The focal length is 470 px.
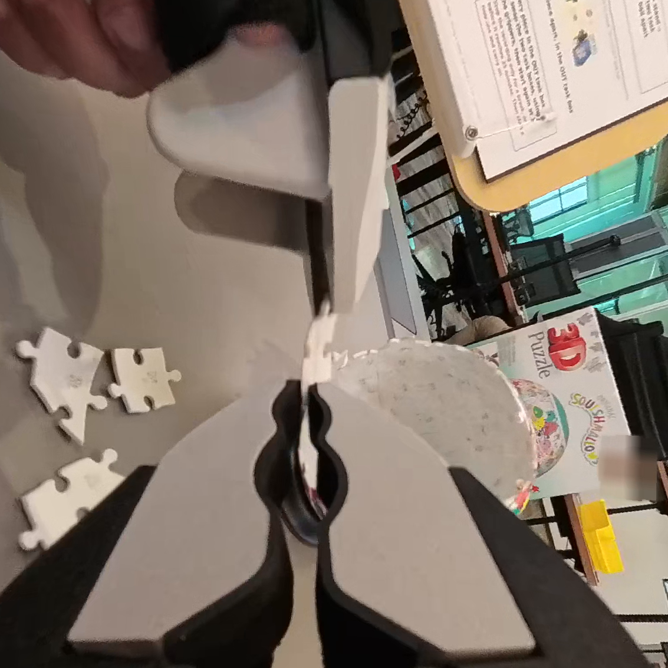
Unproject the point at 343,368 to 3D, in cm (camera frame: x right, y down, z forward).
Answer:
(0.5, 2.5, 28.8)

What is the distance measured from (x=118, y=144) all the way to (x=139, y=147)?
1.6 cm

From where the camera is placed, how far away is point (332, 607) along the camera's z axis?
0.06 m

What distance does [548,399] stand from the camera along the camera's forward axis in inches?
21.03

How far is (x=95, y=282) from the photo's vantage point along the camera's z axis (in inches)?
7.91

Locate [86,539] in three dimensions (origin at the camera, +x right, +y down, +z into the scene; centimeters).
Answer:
(-4.1, 3.4, 7.0)

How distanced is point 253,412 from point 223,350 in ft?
0.52

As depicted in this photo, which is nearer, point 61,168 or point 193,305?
point 61,168

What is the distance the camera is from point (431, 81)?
49.0 centimetres

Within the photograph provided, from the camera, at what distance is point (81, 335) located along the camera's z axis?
0.604 ft

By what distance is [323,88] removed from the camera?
13.6 centimetres

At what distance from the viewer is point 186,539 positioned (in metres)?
0.07

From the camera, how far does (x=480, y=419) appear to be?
0.30 meters

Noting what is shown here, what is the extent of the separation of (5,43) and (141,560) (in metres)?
0.16

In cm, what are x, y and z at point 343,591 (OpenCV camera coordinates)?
(0.1, 3.8, 6.4)

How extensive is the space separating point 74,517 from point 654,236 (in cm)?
213.0

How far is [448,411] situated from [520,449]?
0.218 ft

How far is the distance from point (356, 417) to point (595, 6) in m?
0.55

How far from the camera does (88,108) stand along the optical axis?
0.24 meters
